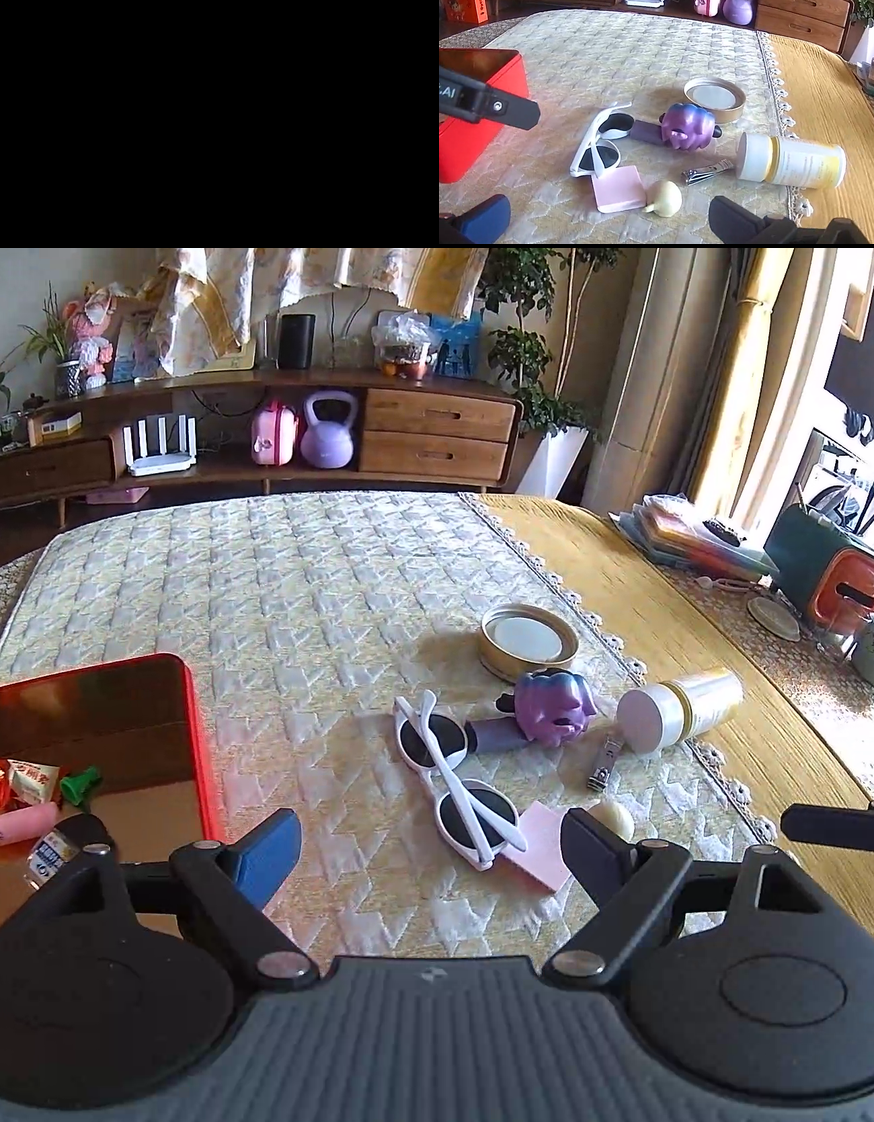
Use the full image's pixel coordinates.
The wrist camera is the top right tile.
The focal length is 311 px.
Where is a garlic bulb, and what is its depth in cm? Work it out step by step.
Pixel: (666, 194)
Endpoints: (661, 217), (666, 179)
Span in the image = √((666 − 661)² + (217 − 179)²) = 38 px
Physical span ≈ 3.1 cm
Depth = focal length × physical span / span in the image = 311 × 3.1 / 38 = 25.4 cm
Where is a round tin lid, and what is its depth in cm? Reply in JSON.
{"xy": [716, 96], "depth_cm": 35.4}
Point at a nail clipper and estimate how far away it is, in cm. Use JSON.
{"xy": [705, 171], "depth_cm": 27.6}
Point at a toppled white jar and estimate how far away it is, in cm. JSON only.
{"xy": [789, 160], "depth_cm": 23.7}
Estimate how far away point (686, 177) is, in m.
0.271
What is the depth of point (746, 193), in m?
0.260
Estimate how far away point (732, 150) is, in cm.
30.7
